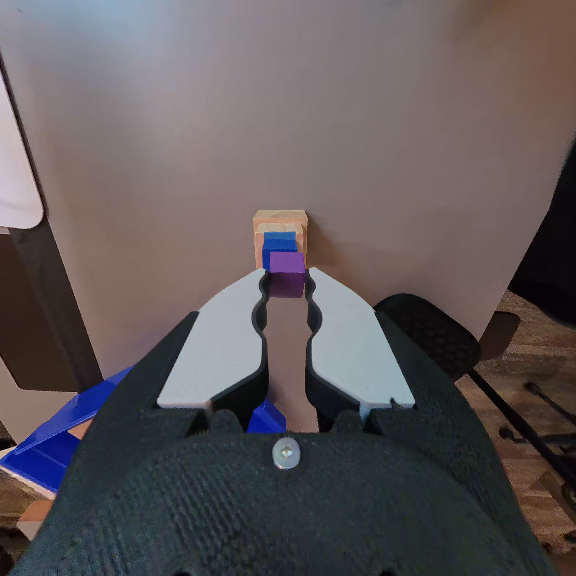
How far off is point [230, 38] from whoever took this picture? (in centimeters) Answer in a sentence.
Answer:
Looking through the camera, point [230, 38] is about 20.6 centimeters away.
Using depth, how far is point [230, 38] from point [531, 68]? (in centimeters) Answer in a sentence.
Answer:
The straight-line distance between point [230, 38] and point [531, 68] is 26.8 centimeters.
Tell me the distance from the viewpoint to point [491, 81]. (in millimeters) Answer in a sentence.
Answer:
The depth of point [491, 81] is 220 millimeters.
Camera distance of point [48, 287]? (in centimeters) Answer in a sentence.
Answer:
Point [48, 287] sits 30.6 centimeters from the camera.
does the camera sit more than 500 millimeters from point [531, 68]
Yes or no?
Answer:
No.
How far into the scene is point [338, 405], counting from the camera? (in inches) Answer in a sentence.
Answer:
Point [338, 405] lies at roughly 2.7 inches from the camera.
